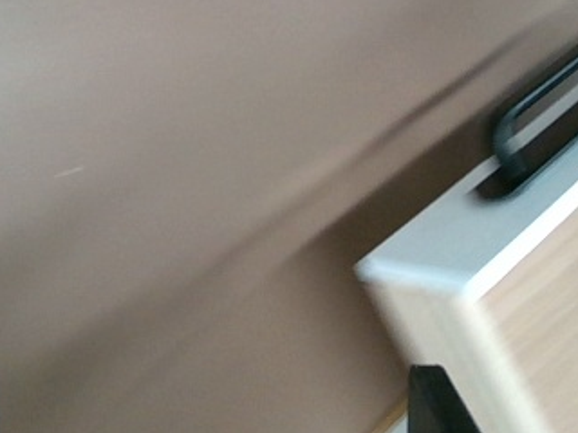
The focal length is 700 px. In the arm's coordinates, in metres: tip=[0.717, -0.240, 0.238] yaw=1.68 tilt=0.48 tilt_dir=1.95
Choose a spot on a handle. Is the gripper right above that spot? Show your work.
Handle: at (513, 172)
Spot straight below the gripper: (30, 247)
Offset right in the picture ≈ 0.214 m
Offset up in the picture ≈ 0.038 m
Picture right, in the arm's axes = (cos(yaw), sin(yaw)) = (cos(1.68), sin(1.68)) = (-0.109, 0.994)
Picture up, in the arm's axes = (-sin(yaw), cos(yaw)) = (-0.994, -0.109)
Move = offset right * picture right + offset up * picture up = 0.214 * (-0.109, 0.994) + 0.038 * (-0.994, -0.109) = (-0.061, 0.209) m
Goal = tip + move = (0.717, -0.240) + (-0.061, 0.209) = (0.656, -0.031) m
Length of the move = sqrt((-0.061)^2 + 0.209^2) = 0.218 m
Lined up (within 0.02 m)? 0.218 >= 0.02, so no
